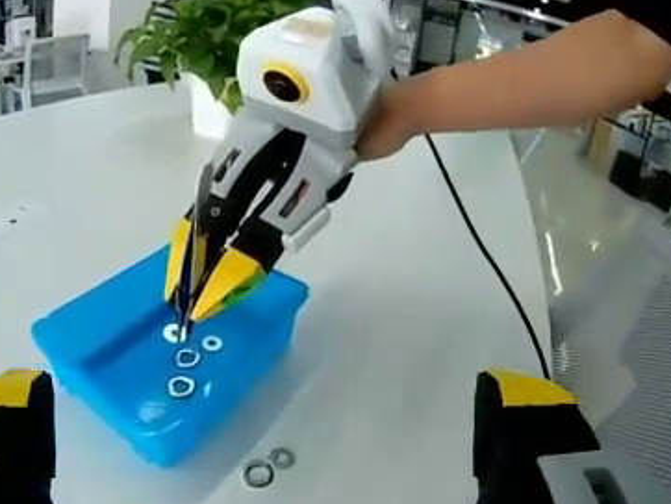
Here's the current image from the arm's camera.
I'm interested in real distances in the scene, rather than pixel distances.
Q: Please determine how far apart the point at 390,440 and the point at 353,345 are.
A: Roughly 3.7 inches.
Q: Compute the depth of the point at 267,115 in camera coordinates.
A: Roughly 8.9 inches.
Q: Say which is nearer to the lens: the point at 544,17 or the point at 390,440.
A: The point at 390,440.
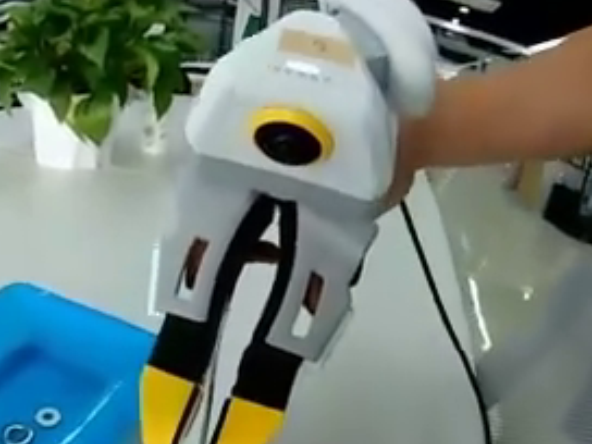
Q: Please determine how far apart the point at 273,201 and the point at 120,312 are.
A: Roughly 8.8 inches.
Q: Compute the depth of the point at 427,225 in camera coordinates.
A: Roughly 30.7 inches.
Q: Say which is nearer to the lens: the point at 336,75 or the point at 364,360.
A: The point at 336,75.
